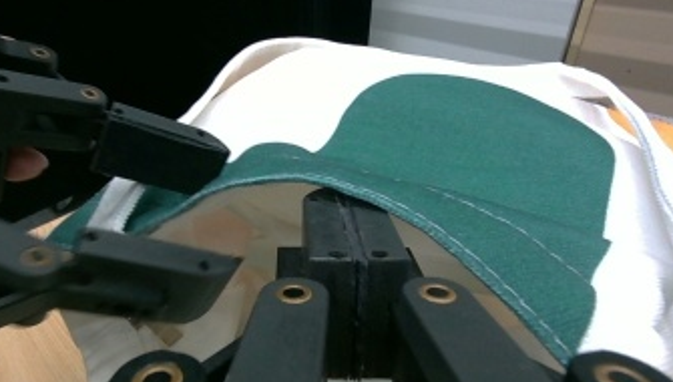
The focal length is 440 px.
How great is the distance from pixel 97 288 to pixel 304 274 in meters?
0.04

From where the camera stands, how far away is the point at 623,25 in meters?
1.24

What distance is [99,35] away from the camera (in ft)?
2.56

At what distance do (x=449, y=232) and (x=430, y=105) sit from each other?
0.10 metres

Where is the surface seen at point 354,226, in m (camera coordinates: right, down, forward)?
(0.004, 0.007, 0.092)

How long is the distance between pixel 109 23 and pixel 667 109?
141.5 centimetres

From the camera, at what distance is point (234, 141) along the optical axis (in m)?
0.17

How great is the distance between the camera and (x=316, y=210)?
99 mm

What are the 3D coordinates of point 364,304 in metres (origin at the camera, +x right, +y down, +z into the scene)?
(0.005, 0.020, 0.079)

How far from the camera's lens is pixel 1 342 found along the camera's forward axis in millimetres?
271

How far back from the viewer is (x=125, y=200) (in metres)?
0.15

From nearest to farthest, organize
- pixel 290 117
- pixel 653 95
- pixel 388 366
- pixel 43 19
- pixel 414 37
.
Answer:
pixel 388 366, pixel 290 117, pixel 43 19, pixel 653 95, pixel 414 37

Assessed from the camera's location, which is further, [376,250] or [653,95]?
[653,95]

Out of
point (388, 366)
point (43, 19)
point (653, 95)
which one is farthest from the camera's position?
point (653, 95)

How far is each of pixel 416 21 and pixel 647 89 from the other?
730 mm

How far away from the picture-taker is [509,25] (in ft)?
4.58

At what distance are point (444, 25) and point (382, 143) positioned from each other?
1512mm

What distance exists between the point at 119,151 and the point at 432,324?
0.12 metres

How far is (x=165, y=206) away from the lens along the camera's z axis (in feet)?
0.51

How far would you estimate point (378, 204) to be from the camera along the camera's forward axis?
0.10m

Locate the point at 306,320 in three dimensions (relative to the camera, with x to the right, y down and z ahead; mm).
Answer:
(-5, 19, 64)

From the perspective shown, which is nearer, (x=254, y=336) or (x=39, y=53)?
(x=254, y=336)

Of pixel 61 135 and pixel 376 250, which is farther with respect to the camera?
pixel 61 135
